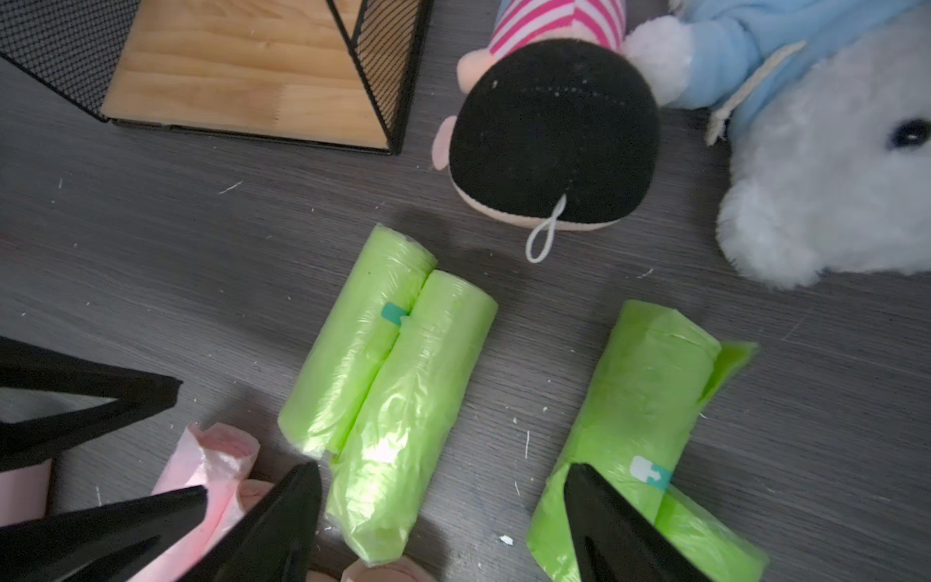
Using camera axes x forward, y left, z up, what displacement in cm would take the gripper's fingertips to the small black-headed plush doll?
(5.9, -4.7, 11.5)

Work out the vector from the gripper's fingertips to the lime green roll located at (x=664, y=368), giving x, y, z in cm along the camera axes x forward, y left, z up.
(7.1, -11.0, 1.5)

